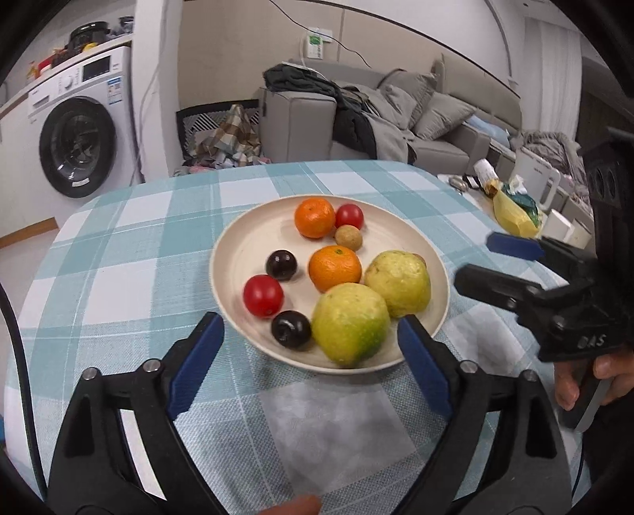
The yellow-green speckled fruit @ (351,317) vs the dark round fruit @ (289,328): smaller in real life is the dark round fruit.
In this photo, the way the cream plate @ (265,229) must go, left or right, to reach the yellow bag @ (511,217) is right.
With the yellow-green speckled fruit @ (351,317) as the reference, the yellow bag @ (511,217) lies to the right in the picture.
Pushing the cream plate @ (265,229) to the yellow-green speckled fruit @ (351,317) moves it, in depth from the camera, closer
